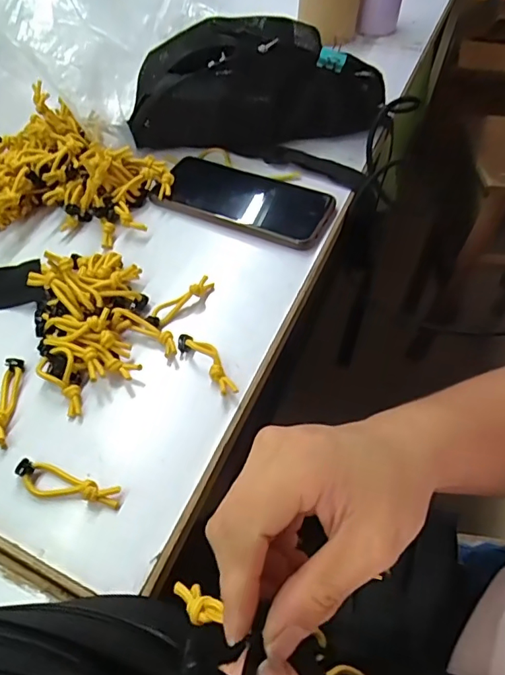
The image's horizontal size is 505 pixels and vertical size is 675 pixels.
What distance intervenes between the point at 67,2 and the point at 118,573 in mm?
499

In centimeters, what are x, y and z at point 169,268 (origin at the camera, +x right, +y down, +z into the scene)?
(-7.2, -5.9, 41.3)

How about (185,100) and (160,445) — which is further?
(185,100)

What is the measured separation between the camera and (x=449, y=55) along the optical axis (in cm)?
177.1

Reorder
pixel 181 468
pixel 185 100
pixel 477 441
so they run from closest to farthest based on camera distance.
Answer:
1. pixel 477 441
2. pixel 181 468
3. pixel 185 100

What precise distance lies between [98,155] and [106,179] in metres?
0.022

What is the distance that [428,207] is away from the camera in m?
1.057

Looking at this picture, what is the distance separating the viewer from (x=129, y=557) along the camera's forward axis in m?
0.258

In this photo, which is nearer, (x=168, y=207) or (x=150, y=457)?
(x=150, y=457)

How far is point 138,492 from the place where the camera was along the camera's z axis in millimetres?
282

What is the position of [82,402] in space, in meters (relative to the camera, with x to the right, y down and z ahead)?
(-0.113, 0.043, 0.316)

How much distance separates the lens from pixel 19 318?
35.8cm

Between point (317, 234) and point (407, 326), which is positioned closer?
point (317, 234)

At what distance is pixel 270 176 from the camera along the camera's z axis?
47.9 cm

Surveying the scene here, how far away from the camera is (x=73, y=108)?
42.9cm

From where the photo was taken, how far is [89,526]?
26.7 cm

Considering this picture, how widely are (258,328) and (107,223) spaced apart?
16.6 cm

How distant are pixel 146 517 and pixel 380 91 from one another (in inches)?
18.33

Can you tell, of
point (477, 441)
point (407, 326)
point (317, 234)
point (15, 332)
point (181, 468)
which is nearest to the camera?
point (477, 441)

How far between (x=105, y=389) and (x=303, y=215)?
22.7 centimetres

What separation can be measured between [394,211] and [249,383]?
0.845 meters

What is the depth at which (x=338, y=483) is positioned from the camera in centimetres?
18.7

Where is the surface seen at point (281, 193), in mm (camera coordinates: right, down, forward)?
(27, -135, 453)
